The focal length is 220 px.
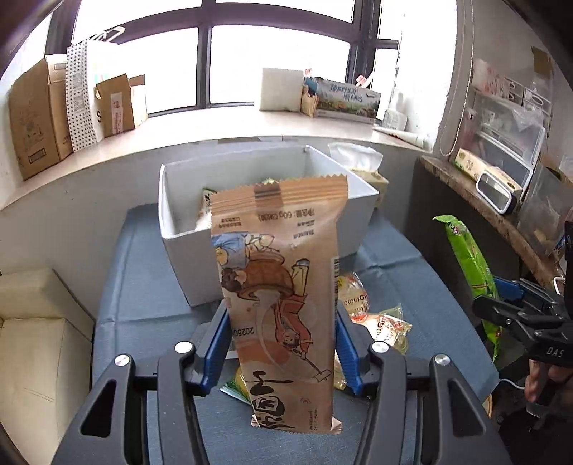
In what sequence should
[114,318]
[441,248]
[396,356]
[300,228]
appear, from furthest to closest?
1. [441,248]
2. [114,318]
3. [300,228]
4. [396,356]

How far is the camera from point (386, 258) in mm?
368

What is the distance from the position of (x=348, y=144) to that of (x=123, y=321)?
513 millimetres

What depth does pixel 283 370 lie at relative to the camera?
0.10 m

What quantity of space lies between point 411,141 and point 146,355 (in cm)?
89.8

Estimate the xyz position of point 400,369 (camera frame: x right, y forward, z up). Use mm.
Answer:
(43, 62, -44)

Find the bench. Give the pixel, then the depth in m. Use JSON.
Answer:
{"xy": [143, 286], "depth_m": 0.280}

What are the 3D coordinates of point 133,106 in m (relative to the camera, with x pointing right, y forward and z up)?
(-0.496, 0.491, 0.470)

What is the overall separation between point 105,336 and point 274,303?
0.912ft

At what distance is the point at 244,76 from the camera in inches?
29.38

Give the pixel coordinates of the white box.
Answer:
[179, 229]

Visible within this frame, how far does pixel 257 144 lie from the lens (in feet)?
1.44

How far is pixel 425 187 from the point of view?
0.69 m

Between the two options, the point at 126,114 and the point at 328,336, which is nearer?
the point at 328,336

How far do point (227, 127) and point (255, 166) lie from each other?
7.16 inches

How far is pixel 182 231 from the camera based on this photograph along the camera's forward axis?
1.206 ft

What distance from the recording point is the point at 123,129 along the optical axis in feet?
1.70

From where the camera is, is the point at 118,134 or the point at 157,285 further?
the point at 118,134

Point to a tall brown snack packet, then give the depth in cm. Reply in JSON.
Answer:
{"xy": [283, 297], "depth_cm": 9.9}

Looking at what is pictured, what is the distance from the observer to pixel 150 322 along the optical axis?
0.24 meters
